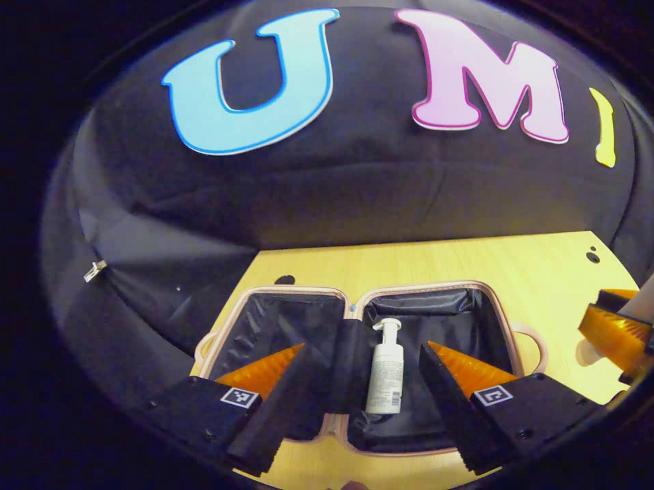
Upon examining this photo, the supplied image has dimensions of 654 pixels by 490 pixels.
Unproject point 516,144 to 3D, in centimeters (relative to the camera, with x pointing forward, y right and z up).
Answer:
(20.7, 28.3, 18.6)

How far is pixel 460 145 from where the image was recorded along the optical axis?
0.236 meters

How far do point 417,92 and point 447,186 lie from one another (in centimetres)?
16.8

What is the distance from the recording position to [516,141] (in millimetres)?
204

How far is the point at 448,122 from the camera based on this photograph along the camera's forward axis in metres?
0.214

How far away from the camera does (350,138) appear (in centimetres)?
26.0

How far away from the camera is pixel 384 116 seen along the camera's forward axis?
23.3 cm

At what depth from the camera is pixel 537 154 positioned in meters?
0.202

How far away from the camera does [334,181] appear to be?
0.312m

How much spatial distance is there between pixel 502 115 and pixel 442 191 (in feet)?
0.584

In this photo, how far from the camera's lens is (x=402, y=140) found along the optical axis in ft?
0.824

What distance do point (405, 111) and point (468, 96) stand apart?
9.9cm

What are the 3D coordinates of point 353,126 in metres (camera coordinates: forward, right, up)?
(0.248, 0.028, 0.178)

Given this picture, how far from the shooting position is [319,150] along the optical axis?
0.919ft

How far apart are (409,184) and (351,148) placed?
0.342ft

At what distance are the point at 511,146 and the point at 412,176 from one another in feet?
0.600

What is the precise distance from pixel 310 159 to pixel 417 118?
6.47 inches

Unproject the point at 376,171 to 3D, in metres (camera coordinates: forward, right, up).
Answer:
(0.288, 0.067, 0.119)
